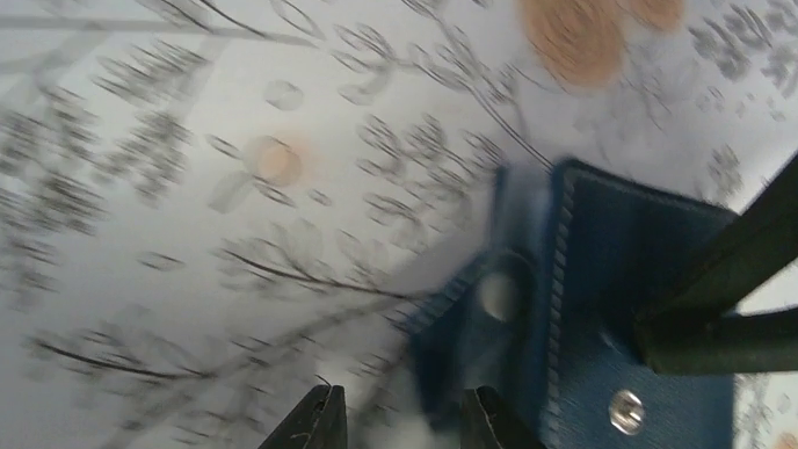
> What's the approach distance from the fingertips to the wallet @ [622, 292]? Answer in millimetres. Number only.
43
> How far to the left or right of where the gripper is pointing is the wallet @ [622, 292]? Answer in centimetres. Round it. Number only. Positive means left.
-6
